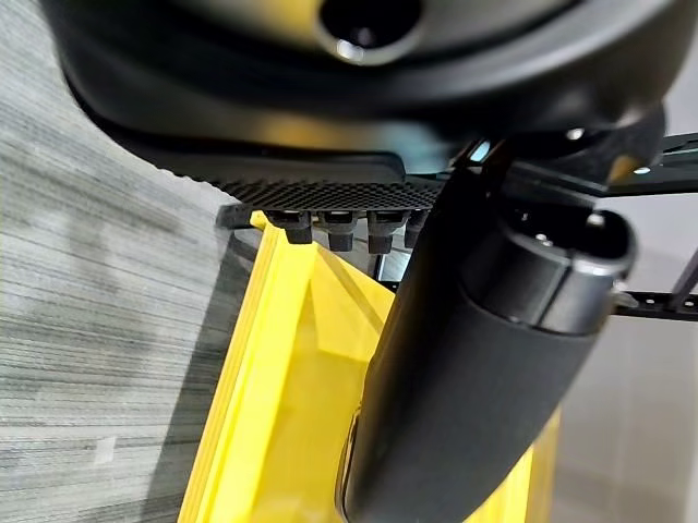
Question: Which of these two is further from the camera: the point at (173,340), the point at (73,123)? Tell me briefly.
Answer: The point at (173,340), by depth.

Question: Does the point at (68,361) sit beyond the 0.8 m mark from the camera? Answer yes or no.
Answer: no

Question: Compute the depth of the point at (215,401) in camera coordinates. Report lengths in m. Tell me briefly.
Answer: Depth: 0.495 m.

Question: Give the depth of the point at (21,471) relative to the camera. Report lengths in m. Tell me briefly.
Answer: Maybe 0.451 m.

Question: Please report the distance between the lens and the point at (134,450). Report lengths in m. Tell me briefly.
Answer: Maybe 0.570 m.

